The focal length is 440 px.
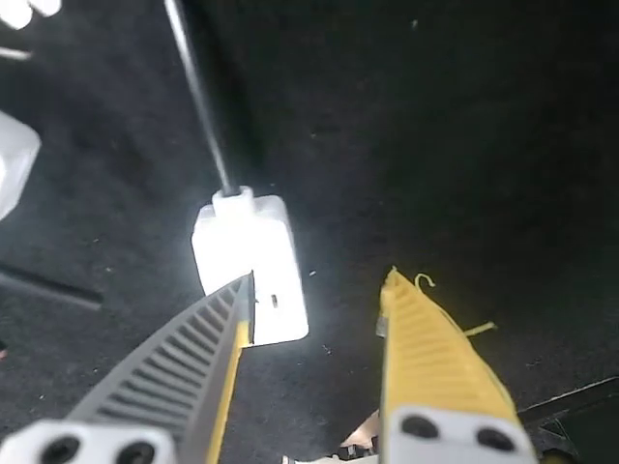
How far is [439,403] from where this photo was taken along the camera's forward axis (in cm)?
8.2

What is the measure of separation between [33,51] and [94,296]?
8.5 cm

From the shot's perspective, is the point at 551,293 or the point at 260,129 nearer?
the point at 260,129

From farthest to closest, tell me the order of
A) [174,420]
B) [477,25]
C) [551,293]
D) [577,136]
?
[551,293] > [577,136] > [477,25] > [174,420]

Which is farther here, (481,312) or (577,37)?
(481,312)

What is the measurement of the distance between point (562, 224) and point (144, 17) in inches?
5.97

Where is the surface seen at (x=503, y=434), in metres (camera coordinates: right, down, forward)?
(0.034, 0.035, 0.073)

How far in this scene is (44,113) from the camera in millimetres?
124

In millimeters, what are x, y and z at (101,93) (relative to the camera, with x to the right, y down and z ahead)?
(-54, -36, 122)

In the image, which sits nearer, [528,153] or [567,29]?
[567,29]

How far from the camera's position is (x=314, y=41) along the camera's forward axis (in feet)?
0.389

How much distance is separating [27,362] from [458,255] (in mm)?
175

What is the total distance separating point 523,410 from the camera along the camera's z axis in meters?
0.222

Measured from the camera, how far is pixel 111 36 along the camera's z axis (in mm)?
114

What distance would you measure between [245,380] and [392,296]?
10.1 cm

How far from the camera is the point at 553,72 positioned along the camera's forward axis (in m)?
0.129

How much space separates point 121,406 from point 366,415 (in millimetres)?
162

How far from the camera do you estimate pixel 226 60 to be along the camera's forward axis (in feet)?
0.393

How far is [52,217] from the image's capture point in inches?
5.58

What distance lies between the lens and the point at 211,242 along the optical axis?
0.127m

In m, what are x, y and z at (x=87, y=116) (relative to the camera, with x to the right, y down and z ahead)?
(-0.060, -0.031, 0.125)

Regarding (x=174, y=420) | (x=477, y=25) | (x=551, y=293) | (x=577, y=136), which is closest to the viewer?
(x=174, y=420)

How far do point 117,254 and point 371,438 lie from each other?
0.158m
